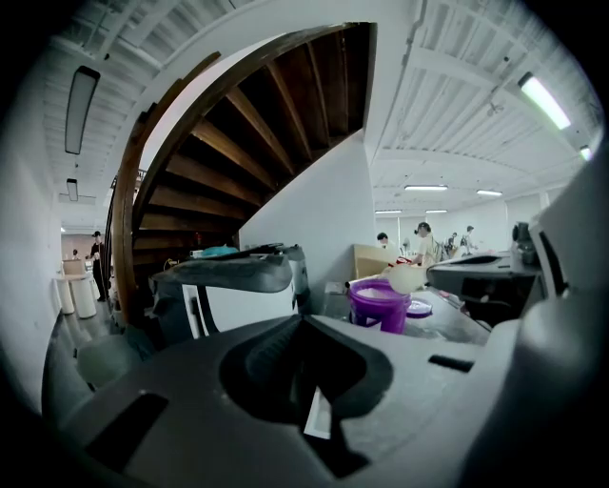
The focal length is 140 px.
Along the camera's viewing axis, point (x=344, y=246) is 160 centimetres out.
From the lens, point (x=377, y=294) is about 40 centimetres away.
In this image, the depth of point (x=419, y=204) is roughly 396 centimetres.
